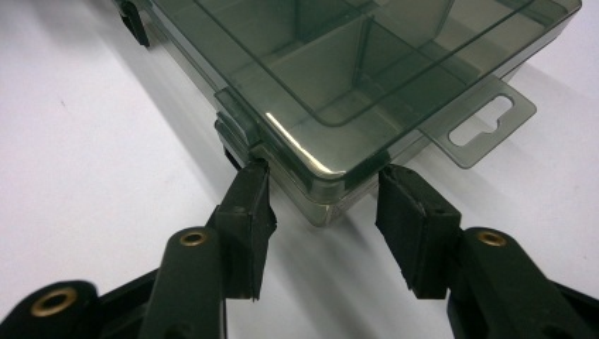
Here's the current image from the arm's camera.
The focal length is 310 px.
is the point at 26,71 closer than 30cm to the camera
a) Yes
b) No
a)
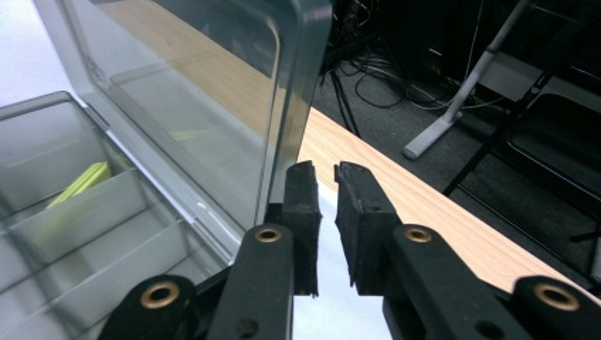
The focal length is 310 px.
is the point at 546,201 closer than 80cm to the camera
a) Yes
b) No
b)
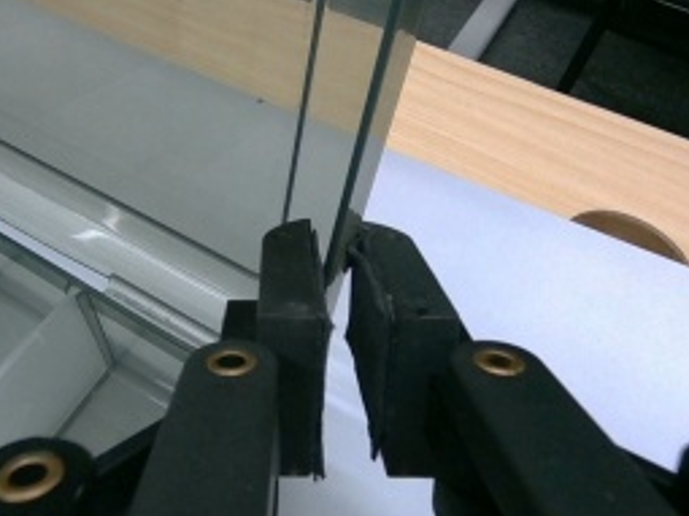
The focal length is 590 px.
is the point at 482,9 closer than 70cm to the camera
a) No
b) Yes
a)
